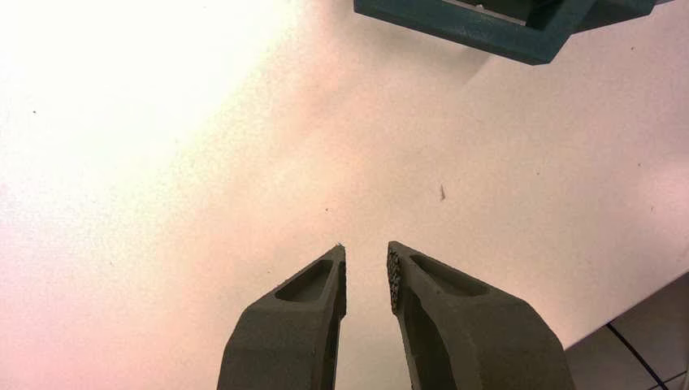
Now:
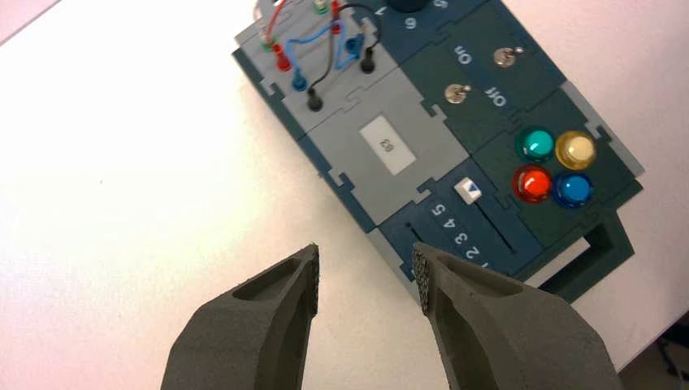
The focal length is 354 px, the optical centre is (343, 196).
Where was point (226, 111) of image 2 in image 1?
out of view
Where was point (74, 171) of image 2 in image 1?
out of view
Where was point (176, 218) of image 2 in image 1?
[145, 151]
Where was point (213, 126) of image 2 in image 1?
[162, 20]
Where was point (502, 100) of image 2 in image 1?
out of view
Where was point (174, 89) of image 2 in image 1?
out of view
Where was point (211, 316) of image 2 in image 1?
on the gripper
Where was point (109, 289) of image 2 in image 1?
[92, 237]
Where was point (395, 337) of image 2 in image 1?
hidden
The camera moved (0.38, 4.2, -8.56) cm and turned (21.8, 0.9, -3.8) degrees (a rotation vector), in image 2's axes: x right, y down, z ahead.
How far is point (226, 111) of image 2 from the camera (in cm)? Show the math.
Match in image 1: out of view, so can't triangulate
Depth by eye ≈ 39.3 cm
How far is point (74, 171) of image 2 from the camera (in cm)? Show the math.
Match in image 1: out of view, so can't triangulate
Depth by eye ≈ 39.1 cm
